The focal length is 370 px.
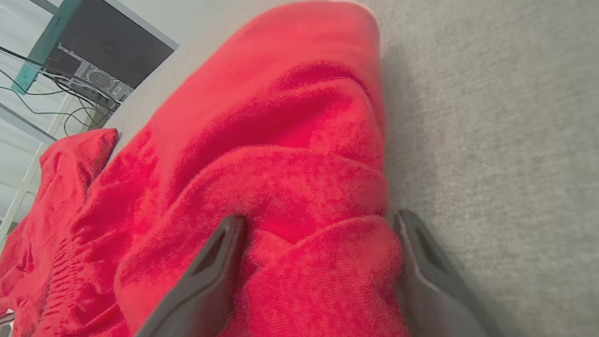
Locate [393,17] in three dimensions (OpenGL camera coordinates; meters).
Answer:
(0.037, 0.059, -0.145)

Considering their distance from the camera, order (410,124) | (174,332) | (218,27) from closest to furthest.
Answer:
1. (174,332)
2. (410,124)
3. (218,27)

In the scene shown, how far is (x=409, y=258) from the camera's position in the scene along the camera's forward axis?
8.3cm

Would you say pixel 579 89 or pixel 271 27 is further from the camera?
pixel 271 27

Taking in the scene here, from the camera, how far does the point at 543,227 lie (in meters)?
0.077

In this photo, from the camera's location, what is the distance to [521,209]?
3.21 inches

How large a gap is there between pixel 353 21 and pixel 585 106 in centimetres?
6.7

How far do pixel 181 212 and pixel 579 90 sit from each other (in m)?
0.105

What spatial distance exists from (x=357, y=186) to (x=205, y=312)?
0.142ft

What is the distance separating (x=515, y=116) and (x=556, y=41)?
23 mm

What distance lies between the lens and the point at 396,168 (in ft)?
0.366

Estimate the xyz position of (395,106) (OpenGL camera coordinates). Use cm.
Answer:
(3.2, 2.1, -12.3)

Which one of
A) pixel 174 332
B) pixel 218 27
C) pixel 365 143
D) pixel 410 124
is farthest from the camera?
pixel 218 27

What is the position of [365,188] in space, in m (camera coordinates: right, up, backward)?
(0.016, -0.005, -0.087)

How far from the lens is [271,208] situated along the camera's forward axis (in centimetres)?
9.4

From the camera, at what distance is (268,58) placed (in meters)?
0.108

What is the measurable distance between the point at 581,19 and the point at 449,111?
0.038 metres

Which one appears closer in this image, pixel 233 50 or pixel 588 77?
pixel 588 77

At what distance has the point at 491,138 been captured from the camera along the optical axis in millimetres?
94

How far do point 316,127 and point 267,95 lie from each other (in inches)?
0.62

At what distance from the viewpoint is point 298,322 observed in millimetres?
77

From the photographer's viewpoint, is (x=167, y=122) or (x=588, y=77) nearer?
(x=588, y=77)

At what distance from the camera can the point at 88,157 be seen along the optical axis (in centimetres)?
37.2
